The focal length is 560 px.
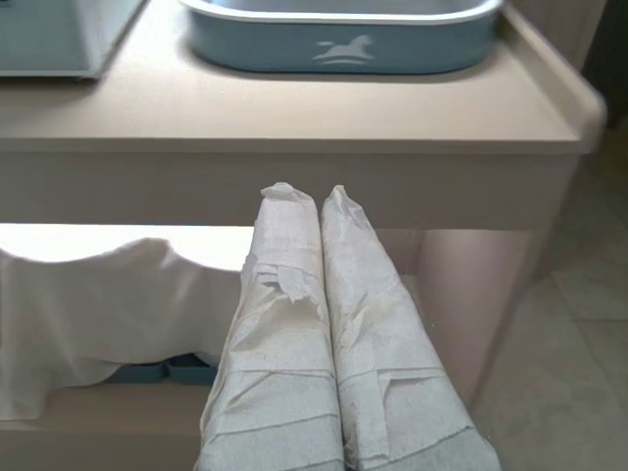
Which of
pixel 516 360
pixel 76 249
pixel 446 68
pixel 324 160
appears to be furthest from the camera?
pixel 516 360

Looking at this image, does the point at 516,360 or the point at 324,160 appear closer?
the point at 324,160

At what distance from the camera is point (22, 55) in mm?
518

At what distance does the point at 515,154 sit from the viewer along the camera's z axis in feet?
1.693

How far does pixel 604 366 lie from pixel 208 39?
1.313 metres

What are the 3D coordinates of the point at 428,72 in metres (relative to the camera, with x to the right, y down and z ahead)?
(0.116, -0.166, 0.595)

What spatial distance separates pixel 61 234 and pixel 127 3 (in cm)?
31.8

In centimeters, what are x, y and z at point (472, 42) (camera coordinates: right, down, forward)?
(16.1, -19.7, 59.7)

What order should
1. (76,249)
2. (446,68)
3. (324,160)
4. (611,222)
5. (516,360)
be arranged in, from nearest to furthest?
1. (324,160)
2. (446,68)
3. (76,249)
4. (516,360)
5. (611,222)

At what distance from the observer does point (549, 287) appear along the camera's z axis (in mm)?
1631

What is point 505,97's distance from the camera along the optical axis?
0.562 m

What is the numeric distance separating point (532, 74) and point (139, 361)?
633mm

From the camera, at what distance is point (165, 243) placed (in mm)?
739

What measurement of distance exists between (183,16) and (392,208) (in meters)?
0.378

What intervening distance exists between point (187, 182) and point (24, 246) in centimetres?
35.9

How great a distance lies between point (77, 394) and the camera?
0.835m

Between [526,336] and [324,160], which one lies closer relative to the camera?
[324,160]

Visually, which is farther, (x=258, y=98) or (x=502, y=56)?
(x=502, y=56)

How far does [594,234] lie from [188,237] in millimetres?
1470

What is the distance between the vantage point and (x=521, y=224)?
575 millimetres

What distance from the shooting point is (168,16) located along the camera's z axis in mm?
701

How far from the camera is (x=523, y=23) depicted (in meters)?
0.639

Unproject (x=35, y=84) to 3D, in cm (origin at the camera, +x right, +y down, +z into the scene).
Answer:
(-27.9, -15.1, 54.8)
